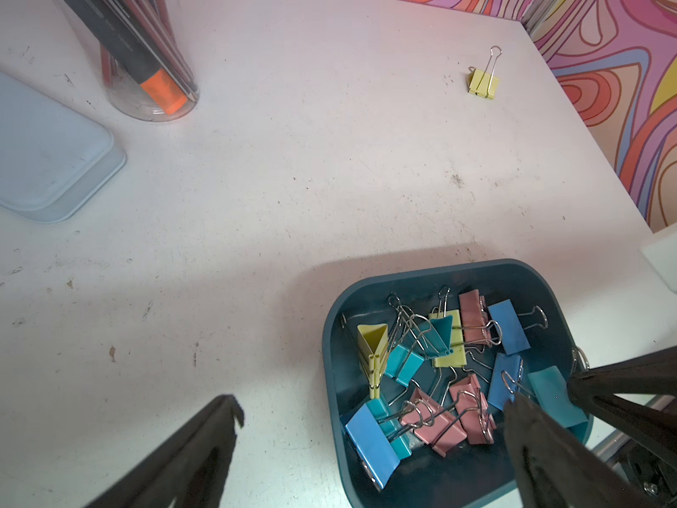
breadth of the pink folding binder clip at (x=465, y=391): 30 millimeters
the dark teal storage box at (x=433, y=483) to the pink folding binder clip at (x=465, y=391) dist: 72 millimeters
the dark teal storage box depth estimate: 228 millimeters
